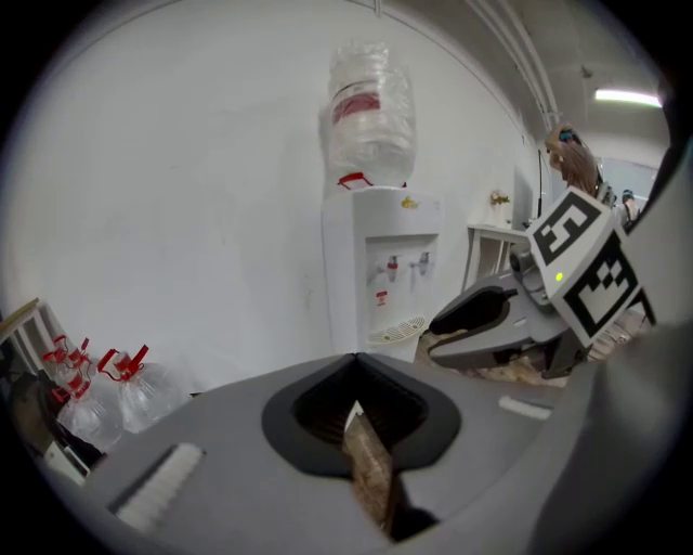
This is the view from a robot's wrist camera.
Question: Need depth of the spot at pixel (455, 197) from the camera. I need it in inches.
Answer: about 32 in

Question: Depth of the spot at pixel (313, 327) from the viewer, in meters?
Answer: about 0.66 m

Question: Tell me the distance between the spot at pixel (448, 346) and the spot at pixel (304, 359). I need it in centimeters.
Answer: about 70 cm

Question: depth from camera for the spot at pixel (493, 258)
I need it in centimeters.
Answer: about 123 cm

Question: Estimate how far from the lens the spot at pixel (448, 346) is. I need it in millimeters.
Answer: about 129 mm

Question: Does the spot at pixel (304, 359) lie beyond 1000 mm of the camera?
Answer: nope

